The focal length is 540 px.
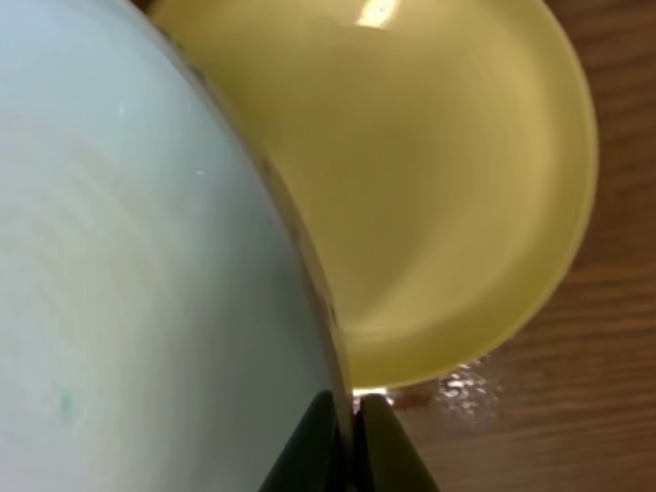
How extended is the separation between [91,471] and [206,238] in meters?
0.069

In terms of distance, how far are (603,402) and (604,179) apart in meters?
0.108

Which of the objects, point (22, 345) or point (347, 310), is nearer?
point (22, 345)

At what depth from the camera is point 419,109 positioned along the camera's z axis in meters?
0.213

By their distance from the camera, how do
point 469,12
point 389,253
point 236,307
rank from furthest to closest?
point 389,253 > point 469,12 > point 236,307

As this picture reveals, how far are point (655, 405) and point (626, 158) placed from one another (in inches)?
4.78

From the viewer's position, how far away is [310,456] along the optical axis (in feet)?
0.233

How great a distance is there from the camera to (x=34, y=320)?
13.1cm

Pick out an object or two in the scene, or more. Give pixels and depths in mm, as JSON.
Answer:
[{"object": "yellow-green plate", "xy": [437, 143], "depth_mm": 217}, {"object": "blue plate", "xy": [37, 243], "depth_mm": 126}]

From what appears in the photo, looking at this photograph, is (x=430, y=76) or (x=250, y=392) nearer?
(x=250, y=392)

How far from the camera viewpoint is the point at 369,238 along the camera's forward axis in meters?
0.233

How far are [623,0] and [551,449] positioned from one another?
0.203 m

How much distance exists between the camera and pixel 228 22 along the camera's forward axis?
20.7cm

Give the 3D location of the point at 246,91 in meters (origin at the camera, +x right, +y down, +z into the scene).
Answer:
(-0.032, -0.062, 0.216)

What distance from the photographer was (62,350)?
13.0 cm

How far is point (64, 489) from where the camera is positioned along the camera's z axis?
0.452ft

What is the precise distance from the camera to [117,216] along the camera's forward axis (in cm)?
11.8

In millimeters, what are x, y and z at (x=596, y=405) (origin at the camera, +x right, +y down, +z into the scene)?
(127, 75, 254)
